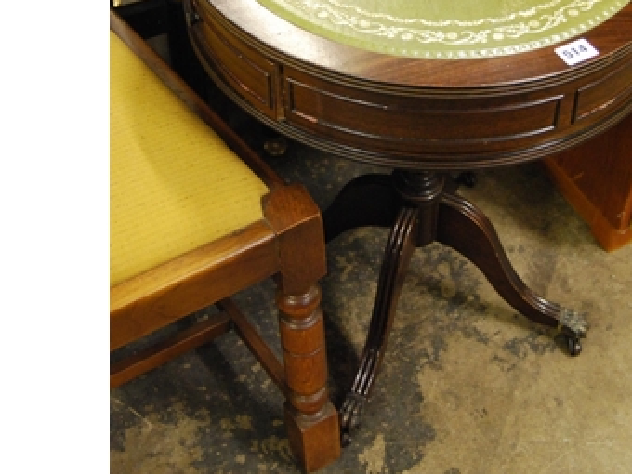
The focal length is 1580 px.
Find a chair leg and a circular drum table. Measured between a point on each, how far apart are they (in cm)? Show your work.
Chair leg: pixel (305, 328), depth ≈ 174.8 cm
Circular drum table: pixel (434, 0), depth ≈ 162.3 cm
Difference across the image ≈ 38.3 cm
Depth difference = 174.8 - 162.3 = 12.5 cm
Total distance = √(difference across the image² + depth difference²) = √(38.3² + 12.5²) = 40.3 cm
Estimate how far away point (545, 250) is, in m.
2.21
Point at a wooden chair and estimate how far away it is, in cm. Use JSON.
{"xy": [207, 240], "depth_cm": 162.4}
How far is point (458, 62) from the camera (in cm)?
155.7
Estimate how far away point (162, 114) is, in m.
1.73
